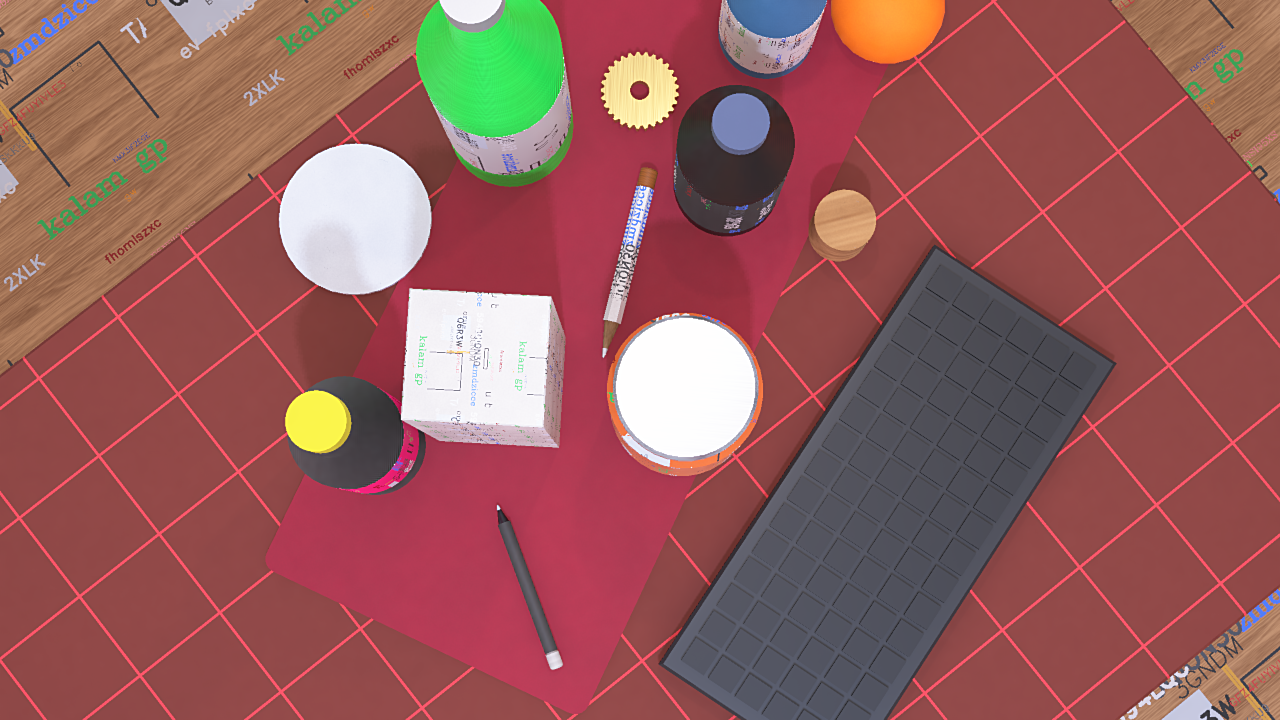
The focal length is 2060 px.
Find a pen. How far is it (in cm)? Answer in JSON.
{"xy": [529, 591], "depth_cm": 122.2}
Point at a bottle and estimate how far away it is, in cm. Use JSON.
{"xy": [353, 437], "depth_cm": 104.2}
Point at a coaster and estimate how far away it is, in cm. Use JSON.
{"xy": [355, 219], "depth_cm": 124.7}
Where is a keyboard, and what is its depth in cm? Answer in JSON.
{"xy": [890, 505], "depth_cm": 122.0}
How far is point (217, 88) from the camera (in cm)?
211.6
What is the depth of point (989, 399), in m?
1.226
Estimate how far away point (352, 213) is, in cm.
124.7
